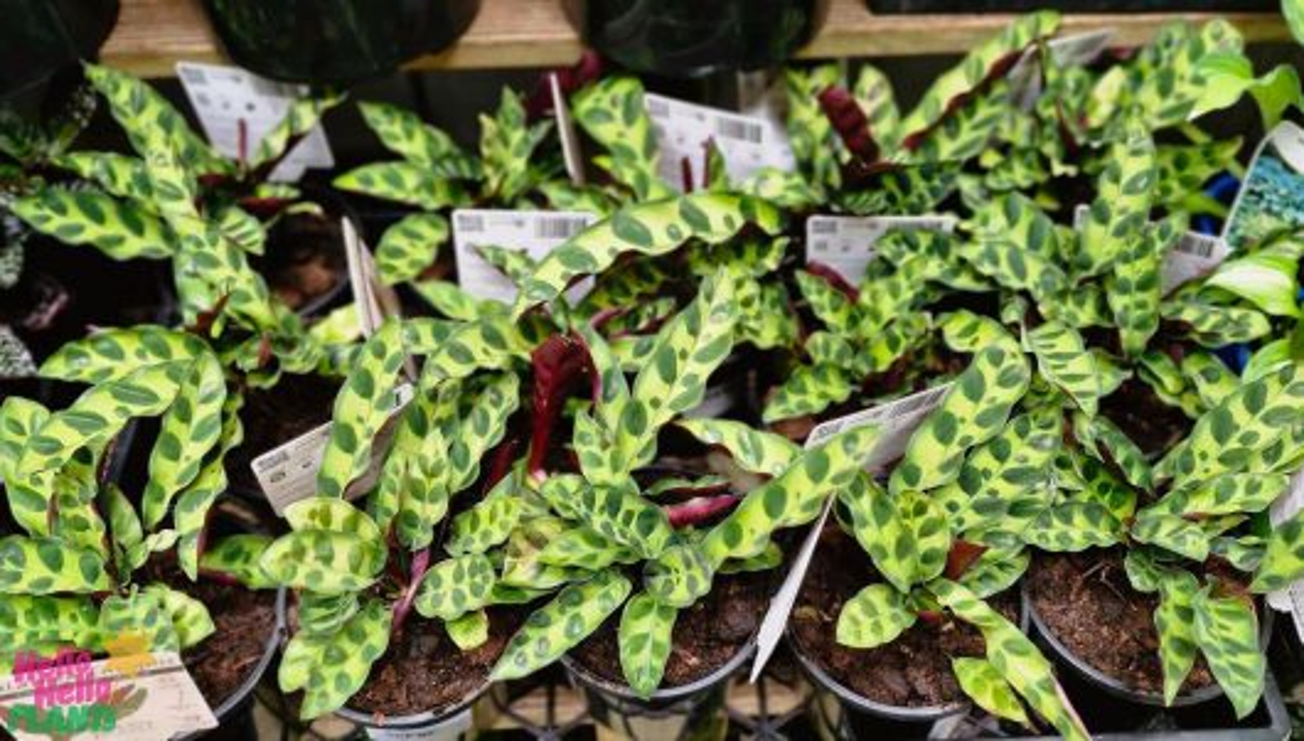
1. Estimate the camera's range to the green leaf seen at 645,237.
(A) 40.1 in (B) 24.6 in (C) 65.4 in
A
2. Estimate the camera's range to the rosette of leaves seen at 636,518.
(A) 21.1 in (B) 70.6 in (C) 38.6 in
C
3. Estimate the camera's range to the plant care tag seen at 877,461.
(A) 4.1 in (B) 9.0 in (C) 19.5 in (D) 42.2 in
D
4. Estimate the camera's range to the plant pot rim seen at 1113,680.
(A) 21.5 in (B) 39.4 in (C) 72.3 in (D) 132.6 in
B
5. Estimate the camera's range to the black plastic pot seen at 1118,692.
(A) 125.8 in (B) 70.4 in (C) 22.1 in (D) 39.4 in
D
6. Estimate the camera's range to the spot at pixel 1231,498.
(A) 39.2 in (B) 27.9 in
A
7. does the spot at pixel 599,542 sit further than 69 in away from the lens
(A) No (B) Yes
A
